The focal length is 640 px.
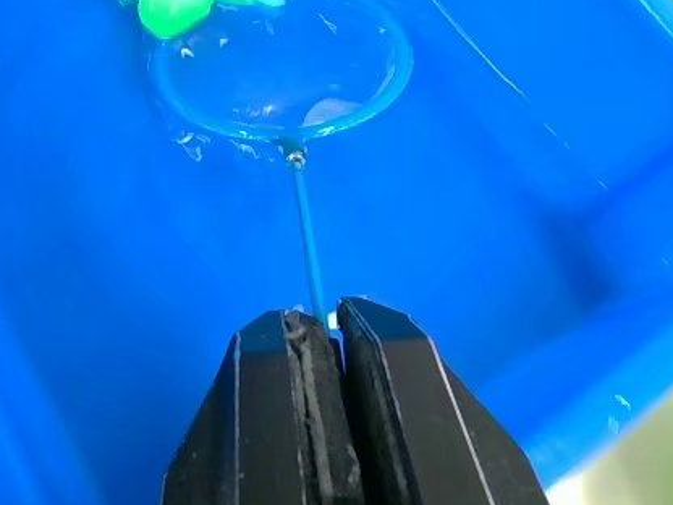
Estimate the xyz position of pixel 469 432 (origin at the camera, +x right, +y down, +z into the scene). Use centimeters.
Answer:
(1.3, 1.8, 6.4)

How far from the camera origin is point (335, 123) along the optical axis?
196 millimetres

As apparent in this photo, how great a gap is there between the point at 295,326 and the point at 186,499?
0.094ft

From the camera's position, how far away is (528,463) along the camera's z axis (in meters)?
0.06

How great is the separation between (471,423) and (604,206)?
0.16m

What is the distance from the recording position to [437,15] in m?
0.22

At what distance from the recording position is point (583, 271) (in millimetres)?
207

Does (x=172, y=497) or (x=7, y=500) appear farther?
(x=7, y=500)

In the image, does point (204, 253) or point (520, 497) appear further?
point (204, 253)

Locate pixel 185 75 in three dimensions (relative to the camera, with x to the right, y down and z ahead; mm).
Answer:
(-46, -53, 190)

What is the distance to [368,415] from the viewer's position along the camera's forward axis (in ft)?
0.22

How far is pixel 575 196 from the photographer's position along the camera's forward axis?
21.0cm

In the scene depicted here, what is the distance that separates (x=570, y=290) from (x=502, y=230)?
28mm

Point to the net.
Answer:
[280, 72]

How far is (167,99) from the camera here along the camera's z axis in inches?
7.35

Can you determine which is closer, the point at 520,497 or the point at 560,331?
the point at 520,497

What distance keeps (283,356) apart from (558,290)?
0.15 metres

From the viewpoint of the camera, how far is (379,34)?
0.21 m
